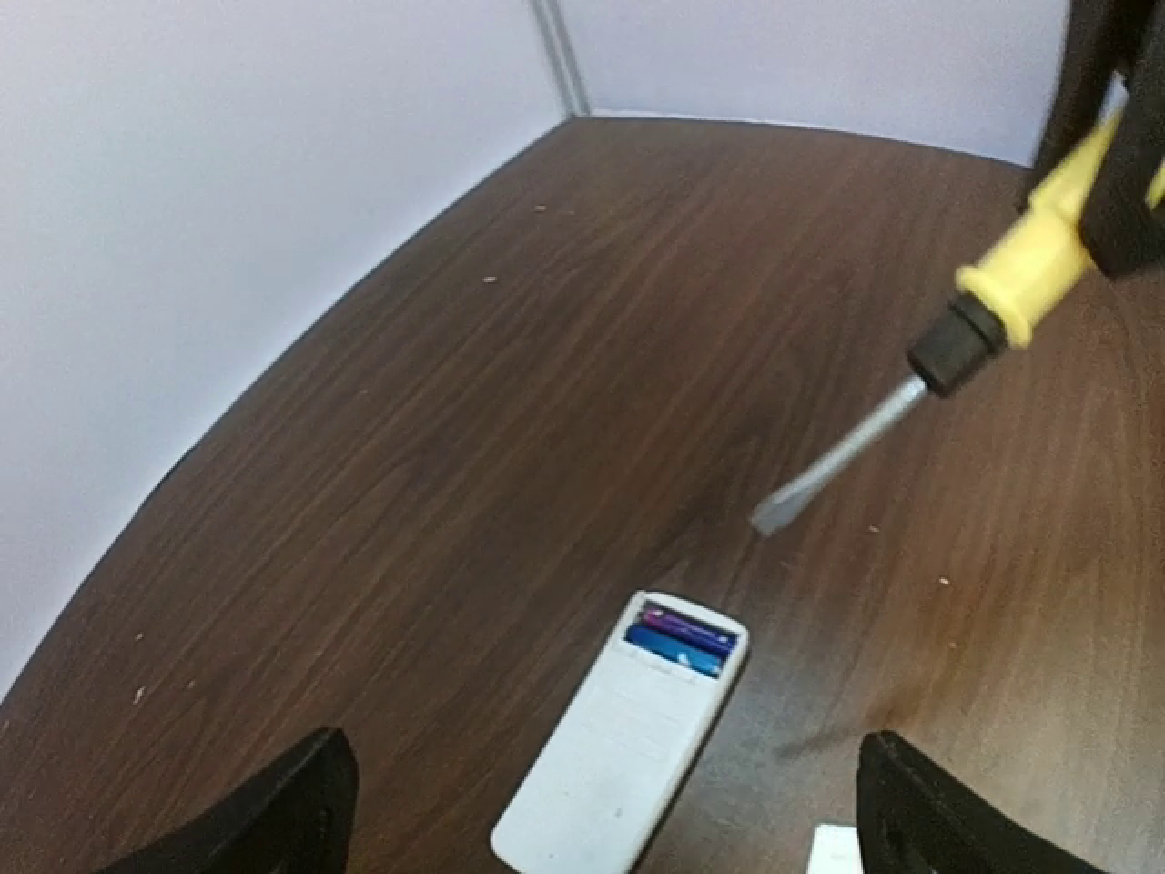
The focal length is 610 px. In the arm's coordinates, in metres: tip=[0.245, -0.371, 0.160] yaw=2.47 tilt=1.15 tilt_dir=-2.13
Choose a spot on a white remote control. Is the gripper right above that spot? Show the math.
White remote control: at (588, 805)
Spot straight below the gripper: (702, 840)
Error right in the image ≈ -0.040 m
Error up in the image ≈ 0.014 m
Image right, in the arm's axes = (cos(yaw), sin(yaw)) = (cos(2.47), sin(2.47)) = (-0.783, 0.622)
Image up, in the arm's axes = (-sin(yaw), cos(yaw)) = (-0.622, -0.783)
Move = error right × image right + error up × image up = -0.040 × (-0.783, 0.622) + 0.014 × (-0.622, -0.783) = (0.023, -0.036) m
Goal = tip + move = (0.245, -0.371) + (0.023, -0.036) = (0.268, -0.407) m
Length of the move = √(0.023² + (-0.036)²) = 0.043 m
Lined up (within 0.02 m)? 0.043 ≥ 0.02, so no
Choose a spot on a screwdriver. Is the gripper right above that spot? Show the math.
Screwdriver: at (1038, 259)
Spot straight below the gripper: (702, 840)
Error right in the image ≈ 0.095 m
Error up in the image ≈ 0.068 m
Image right, in the arm's axes = (cos(yaw), sin(yaw)) = (cos(2.47), sin(2.47)) = (-0.783, 0.622)
Image up, in the arm's axes = (-sin(yaw), cos(yaw)) = (-0.622, -0.783)
Move = error right × image right + error up × image up = 0.095 × (-0.783, 0.622) + 0.068 × (-0.622, -0.783) = (-0.117, 0.006) m
Goal = tip + move = (0.245, -0.371) + (-0.117, 0.006) = (0.128, -0.365) m
Length of the move = √((-0.117)² + 0.006²) = 0.117 m
Lined up (within 0.02 m)? 0.117 ≥ 0.02, so no
